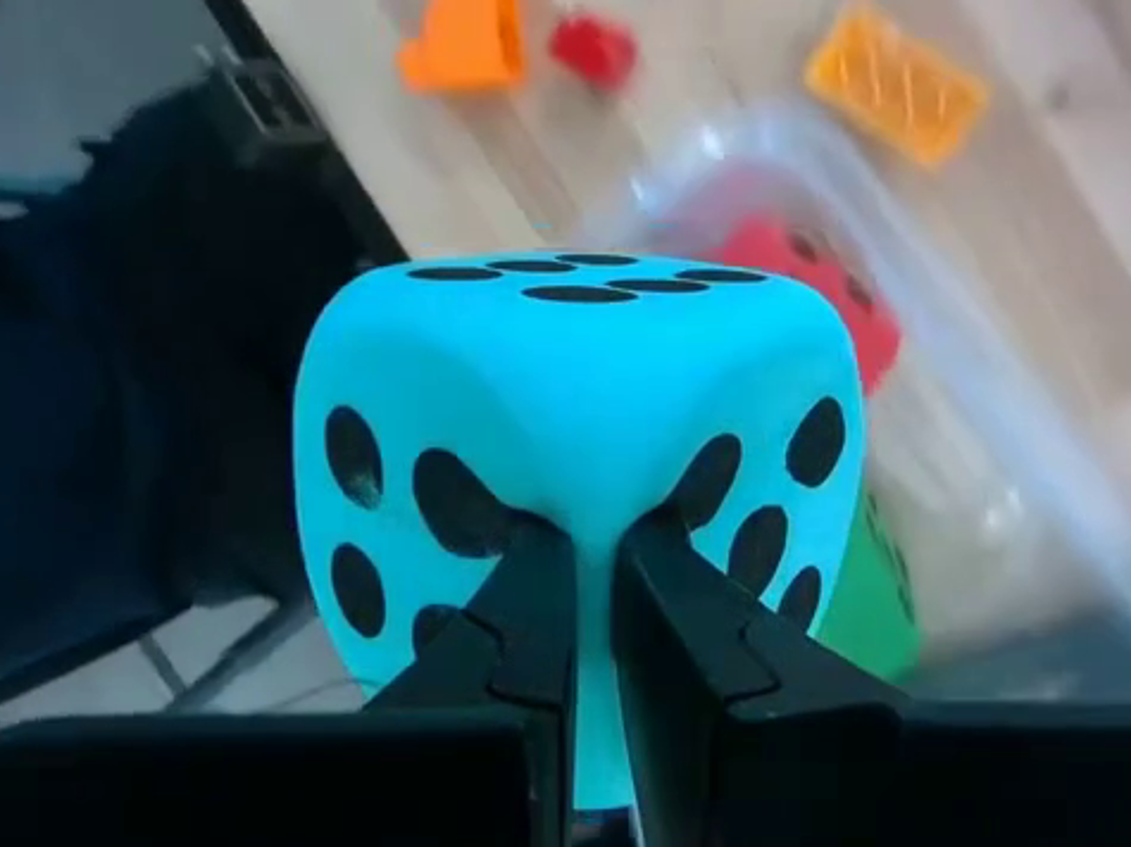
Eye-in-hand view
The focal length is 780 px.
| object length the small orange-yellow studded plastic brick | 6.8 cm |
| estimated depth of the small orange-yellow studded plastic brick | 30.6 cm |
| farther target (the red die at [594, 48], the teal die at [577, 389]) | The red die |
